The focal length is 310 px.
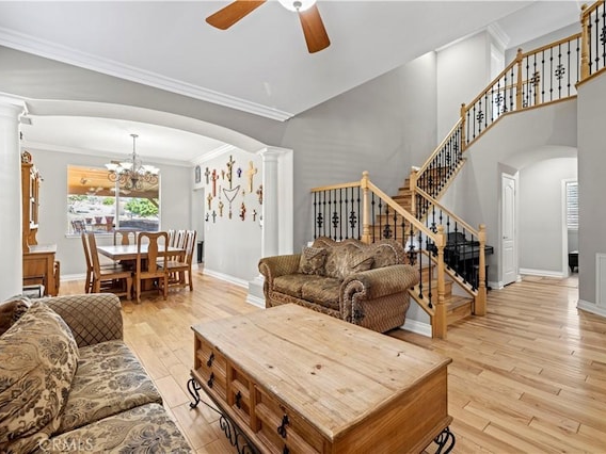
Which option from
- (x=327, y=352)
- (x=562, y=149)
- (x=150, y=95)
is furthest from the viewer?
(x=562, y=149)

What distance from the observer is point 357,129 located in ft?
17.6

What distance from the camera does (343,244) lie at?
3.71 meters

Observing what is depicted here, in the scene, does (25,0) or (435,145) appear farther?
(435,145)

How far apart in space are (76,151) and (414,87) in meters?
7.14

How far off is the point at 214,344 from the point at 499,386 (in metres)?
1.97

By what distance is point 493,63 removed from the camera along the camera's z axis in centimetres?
695

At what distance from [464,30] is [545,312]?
356 centimetres

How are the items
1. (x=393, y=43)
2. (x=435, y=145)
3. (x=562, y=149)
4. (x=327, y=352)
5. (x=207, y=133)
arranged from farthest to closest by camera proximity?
(x=435, y=145), (x=562, y=149), (x=207, y=133), (x=393, y=43), (x=327, y=352)

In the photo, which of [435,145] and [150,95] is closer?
[150,95]

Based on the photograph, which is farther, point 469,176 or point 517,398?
point 469,176

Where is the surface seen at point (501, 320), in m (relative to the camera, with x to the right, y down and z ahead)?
(2.37, 1.11, 3.63)

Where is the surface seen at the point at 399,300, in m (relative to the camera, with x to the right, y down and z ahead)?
(0.99, 0.74, 3.13)

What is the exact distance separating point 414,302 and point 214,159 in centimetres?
522

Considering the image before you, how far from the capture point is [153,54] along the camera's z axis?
9.33ft

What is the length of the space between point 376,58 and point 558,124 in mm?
3719

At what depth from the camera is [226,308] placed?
13.8ft

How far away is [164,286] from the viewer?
4772 millimetres

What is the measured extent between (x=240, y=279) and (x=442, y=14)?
4.83 metres

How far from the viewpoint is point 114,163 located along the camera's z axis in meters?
6.80

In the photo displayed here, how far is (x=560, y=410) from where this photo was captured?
1844 millimetres

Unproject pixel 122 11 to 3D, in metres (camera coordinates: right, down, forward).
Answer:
(-1.32, -1.58, 2.30)

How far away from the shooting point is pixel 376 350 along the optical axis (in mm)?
1571
